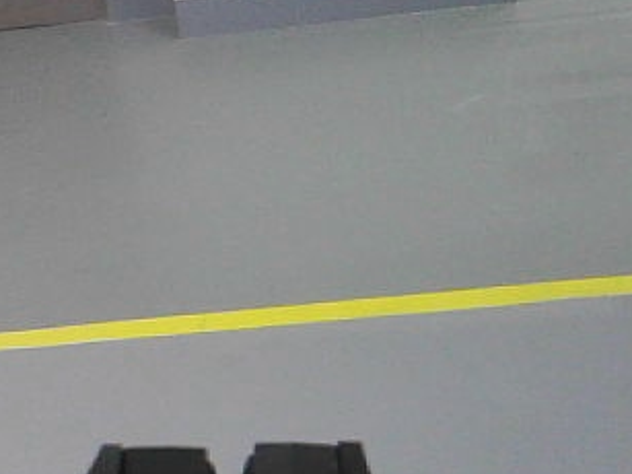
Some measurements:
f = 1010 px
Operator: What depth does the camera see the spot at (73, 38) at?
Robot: Approximately 3.00 m.
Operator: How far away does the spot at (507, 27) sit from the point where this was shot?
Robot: Close to 2.72 m.
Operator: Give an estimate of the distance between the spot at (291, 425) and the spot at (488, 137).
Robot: Estimated: 0.97 m.
